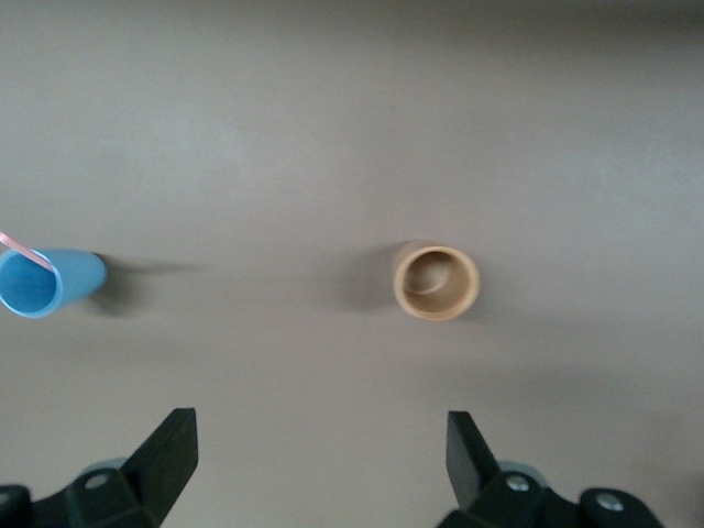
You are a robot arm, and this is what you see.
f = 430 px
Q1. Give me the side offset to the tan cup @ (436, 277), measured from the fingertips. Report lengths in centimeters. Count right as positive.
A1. +12.0

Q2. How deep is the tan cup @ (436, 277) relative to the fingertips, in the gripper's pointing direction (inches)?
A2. 15.4

